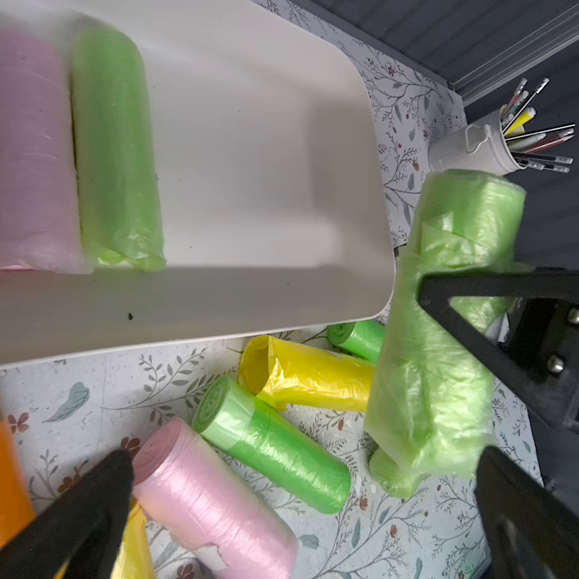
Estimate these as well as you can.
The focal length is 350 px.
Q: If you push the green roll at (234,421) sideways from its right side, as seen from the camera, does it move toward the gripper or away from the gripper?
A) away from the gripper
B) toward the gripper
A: A)
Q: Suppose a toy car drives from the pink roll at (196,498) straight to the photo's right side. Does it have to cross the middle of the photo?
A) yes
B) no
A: A)
